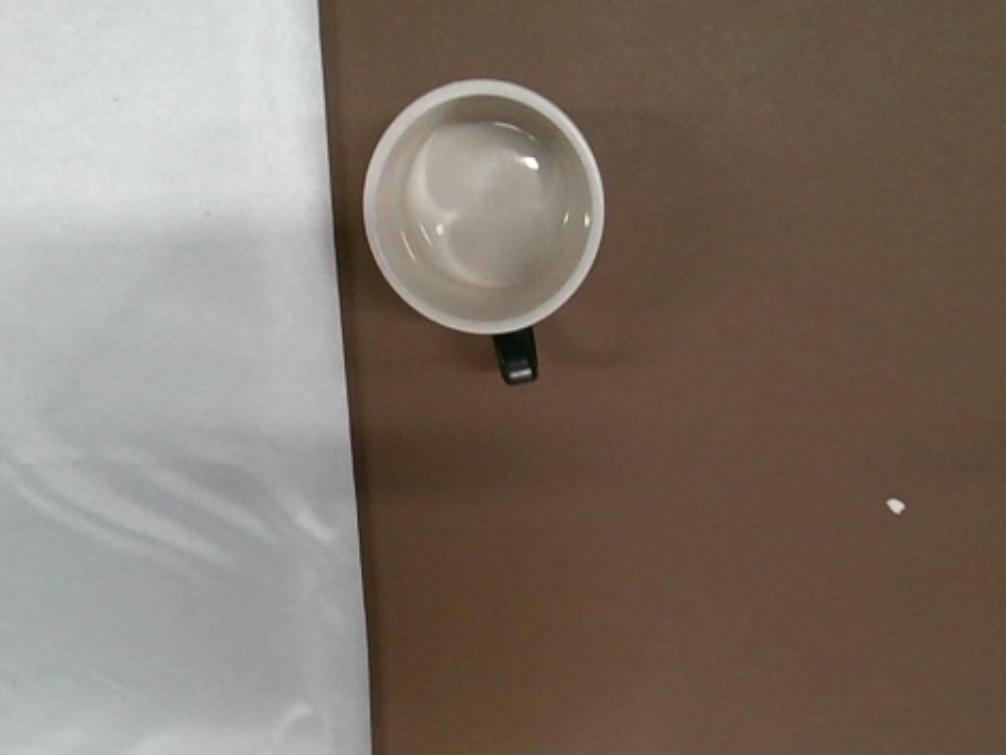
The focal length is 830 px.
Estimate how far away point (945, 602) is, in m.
0.478
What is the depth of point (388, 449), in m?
0.451
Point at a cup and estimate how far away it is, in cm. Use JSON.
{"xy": [483, 190], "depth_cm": 39.7}
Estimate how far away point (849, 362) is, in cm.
42.7
